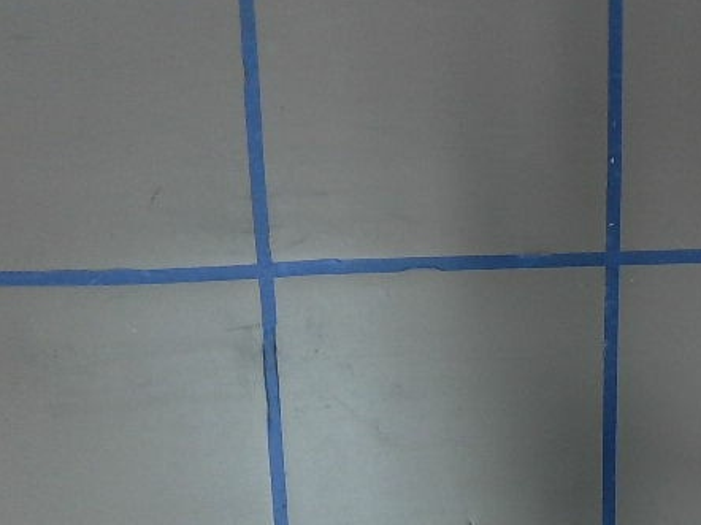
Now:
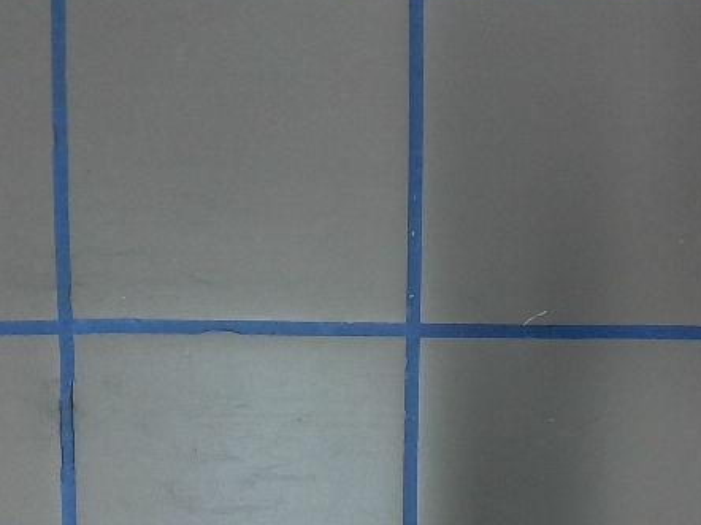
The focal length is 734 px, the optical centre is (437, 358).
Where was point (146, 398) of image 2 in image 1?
[349, 339]
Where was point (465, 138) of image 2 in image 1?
[665, 59]
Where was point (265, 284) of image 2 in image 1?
[465, 218]
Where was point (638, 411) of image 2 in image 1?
out of view
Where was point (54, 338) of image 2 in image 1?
[254, 282]
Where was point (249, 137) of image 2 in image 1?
[447, 65]
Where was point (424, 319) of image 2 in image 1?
[623, 247]
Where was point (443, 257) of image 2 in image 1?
[642, 183]
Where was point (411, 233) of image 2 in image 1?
[611, 160]
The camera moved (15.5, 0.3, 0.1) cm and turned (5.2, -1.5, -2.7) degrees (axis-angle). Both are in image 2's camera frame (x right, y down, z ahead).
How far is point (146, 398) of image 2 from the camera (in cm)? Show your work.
Same point in image 1: (349, 339)
Lens distortion: small
Without the rotation = (349, 339) rotated by (-5.2, 1.5, 2.7) degrees = (368, 402)
Disparity in x = 368 - 146 = 222 px
Pixels from centre = 368 - 437 = -69 px
Depth = (focal length · move right - pixels from centre · move ahead) / disparity = (734 · 15.5 - (-69) · 0.1) / 222 = (11377 - (-6.9)) / 222 = 11383.9 / 222 = 51.3 cm
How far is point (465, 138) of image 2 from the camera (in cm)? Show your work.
Same point in image 1: (665, 59)
Lens distortion: small
Without the rotation = (665, 59) rotated by (-5.2, 1.5, 2.7) degrees = (691, 143)
Disparity in x = 691 - 465 = 226 px
Pixels from centre = 691 - 437 = 254 px
Depth = (focal length · move right - pixels from centre · move ahead) / disparity = (734 · 15.5 - 254 · 0.1) / 226 = (11377 - 25.4) / 226 = 11351.6 / 226 = 50.2 cm
